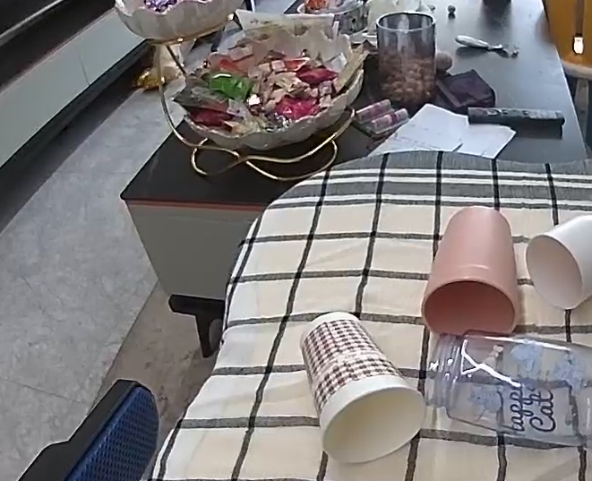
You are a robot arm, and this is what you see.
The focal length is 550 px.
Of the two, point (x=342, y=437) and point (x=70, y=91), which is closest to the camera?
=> Point (x=342, y=437)
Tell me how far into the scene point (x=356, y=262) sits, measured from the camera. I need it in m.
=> Approximately 0.509 metres
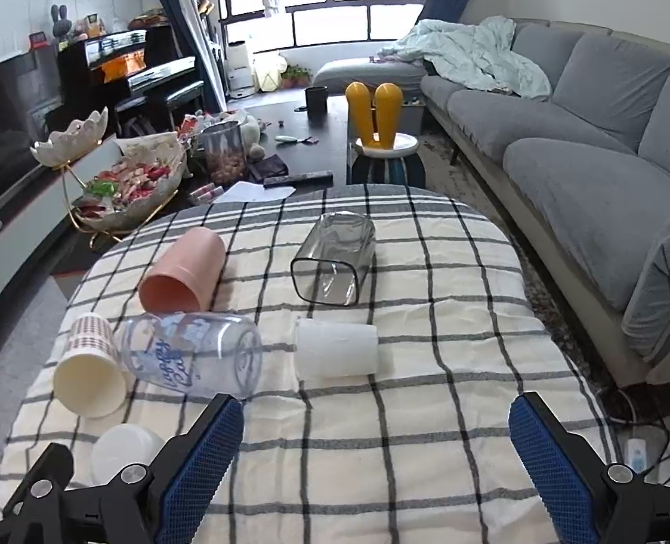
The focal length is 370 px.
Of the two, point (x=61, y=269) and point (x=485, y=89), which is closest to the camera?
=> Point (x=61, y=269)
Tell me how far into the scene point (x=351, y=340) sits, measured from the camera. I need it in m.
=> Approximately 0.278 metres
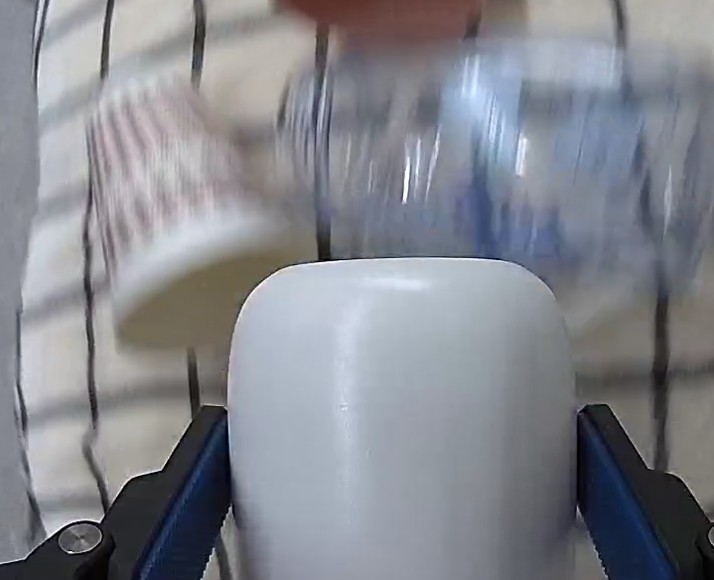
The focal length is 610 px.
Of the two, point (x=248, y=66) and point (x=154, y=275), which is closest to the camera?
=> Point (x=154, y=275)
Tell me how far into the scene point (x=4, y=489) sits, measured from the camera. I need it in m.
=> Approximately 0.975 metres
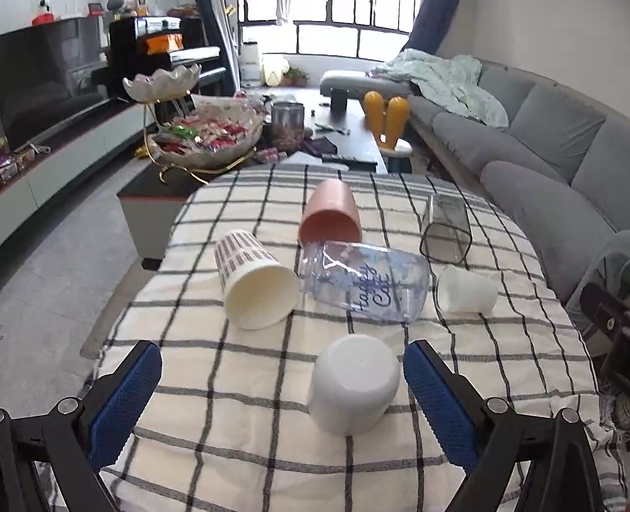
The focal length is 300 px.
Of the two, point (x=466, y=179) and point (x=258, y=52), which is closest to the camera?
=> Point (x=466, y=179)
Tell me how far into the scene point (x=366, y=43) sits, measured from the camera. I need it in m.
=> Approximately 3.792 metres
